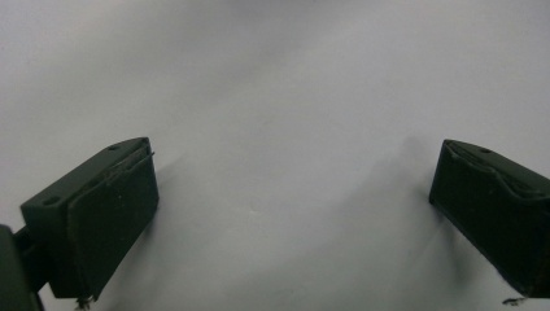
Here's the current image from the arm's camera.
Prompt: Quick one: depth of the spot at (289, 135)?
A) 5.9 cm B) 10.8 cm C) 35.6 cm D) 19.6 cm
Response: B)

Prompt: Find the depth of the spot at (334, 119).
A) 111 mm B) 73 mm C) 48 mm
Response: A)

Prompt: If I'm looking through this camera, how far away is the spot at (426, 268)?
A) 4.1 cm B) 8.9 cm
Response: B)

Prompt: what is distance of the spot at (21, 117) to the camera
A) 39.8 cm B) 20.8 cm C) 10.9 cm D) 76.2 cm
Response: C)

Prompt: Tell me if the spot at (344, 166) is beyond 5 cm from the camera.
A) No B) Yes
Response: B)

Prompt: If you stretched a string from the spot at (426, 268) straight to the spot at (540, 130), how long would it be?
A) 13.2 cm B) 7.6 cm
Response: B)

